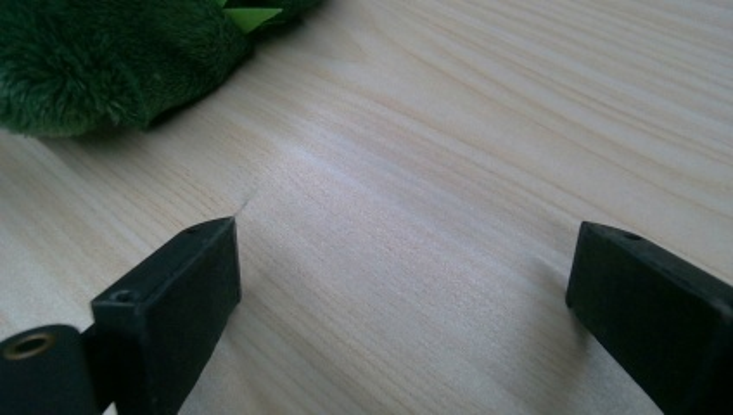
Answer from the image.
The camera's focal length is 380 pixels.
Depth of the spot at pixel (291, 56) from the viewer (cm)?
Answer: 14.4 centimetres.
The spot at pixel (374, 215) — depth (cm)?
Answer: 11.2 centimetres.
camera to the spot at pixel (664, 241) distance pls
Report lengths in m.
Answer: 0.107 metres.
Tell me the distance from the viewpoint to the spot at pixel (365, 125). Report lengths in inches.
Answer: 5.0 inches.
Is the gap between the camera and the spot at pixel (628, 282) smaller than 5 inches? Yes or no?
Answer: Yes.
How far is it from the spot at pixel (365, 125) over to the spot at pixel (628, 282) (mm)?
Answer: 87 millimetres.
